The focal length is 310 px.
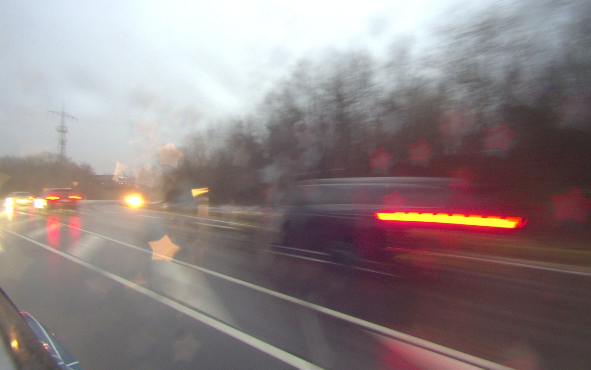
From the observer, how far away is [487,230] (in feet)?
12.4

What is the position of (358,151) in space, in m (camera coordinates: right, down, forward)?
(3.67, -1.70, 16.67)

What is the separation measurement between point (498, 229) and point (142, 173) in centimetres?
4787

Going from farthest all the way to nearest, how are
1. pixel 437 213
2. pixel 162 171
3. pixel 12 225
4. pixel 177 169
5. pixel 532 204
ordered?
pixel 162 171
pixel 177 169
pixel 12 225
pixel 437 213
pixel 532 204

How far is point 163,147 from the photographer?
4469cm

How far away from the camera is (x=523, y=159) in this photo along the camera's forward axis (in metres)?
12.7

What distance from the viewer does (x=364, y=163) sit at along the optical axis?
1525 centimetres

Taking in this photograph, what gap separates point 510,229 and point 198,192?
28893 mm

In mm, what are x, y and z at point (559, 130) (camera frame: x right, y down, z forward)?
(10356, -2014, 11849)

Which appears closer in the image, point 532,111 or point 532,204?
point 532,204

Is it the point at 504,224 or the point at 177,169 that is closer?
the point at 504,224

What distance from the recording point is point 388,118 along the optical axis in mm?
14459

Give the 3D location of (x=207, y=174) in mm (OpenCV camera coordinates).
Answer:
(-7980, -833, 29275)

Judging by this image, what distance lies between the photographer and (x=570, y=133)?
33.7 ft

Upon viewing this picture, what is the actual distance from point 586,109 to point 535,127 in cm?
166

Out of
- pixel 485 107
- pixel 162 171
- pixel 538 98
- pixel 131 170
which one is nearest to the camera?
pixel 485 107

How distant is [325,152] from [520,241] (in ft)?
45.5

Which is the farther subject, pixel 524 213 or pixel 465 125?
pixel 465 125

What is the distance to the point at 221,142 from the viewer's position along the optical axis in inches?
1062

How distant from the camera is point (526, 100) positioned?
501 inches

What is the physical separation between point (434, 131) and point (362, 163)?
463cm

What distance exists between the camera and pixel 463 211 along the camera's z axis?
12.8 ft

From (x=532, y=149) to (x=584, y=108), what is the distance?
7.40ft
